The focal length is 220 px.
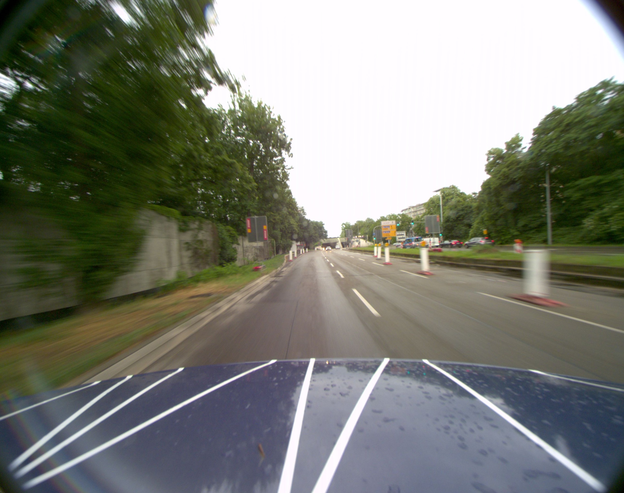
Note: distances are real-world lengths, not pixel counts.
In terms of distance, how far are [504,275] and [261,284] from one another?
1132 centimetres

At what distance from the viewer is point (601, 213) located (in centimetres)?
2128

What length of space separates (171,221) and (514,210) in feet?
153

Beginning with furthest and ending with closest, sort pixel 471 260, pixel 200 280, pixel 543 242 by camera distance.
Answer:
pixel 543 242
pixel 471 260
pixel 200 280

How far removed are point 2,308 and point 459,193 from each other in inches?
3367

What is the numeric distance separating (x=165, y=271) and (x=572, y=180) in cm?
4601

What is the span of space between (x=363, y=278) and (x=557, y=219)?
36999 mm

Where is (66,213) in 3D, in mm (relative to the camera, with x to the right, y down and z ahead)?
(-5160, -746, 4586)

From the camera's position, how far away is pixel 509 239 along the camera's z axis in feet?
109

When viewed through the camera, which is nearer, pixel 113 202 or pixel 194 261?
pixel 113 202

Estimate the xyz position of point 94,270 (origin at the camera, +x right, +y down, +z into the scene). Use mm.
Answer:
(-5061, 501, 5077)

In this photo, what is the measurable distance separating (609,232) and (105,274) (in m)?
36.6

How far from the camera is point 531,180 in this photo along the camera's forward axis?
3169cm

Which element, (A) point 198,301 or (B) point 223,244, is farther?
(B) point 223,244

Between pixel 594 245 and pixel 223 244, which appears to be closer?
pixel 223 244

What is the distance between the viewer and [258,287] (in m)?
9.32

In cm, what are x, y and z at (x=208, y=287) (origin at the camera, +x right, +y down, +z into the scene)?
(-466, 172, 976)

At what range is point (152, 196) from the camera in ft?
20.8

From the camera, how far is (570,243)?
25383mm

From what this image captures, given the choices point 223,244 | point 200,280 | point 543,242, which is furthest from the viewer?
point 543,242

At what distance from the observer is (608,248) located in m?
20.6

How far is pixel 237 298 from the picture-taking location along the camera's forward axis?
6.96 meters

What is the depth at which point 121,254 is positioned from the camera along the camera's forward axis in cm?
551
